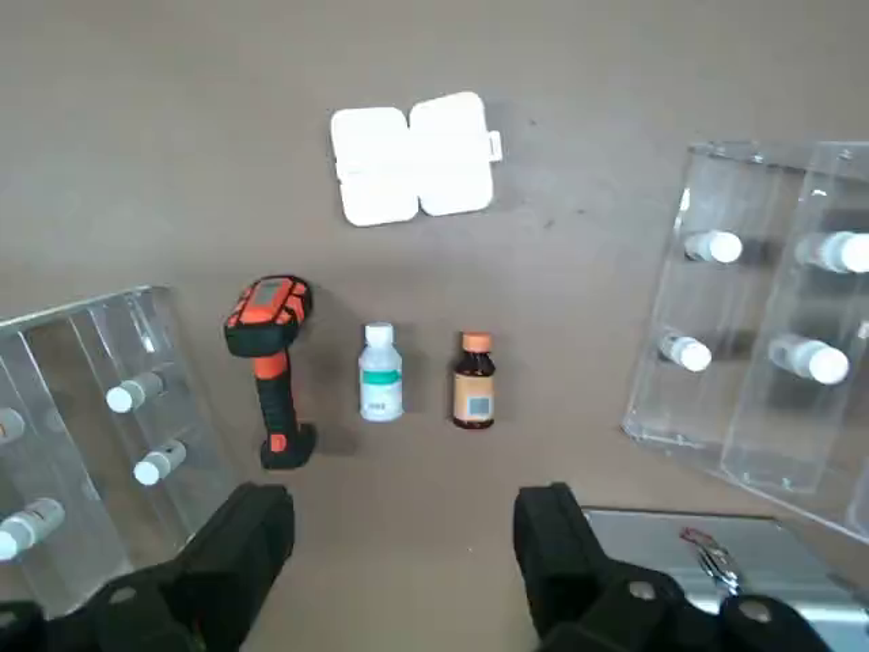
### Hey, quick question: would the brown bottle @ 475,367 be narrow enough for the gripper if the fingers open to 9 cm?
yes

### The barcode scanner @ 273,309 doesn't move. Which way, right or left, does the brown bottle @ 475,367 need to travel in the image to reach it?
left

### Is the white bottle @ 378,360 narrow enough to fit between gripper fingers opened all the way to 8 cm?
yes

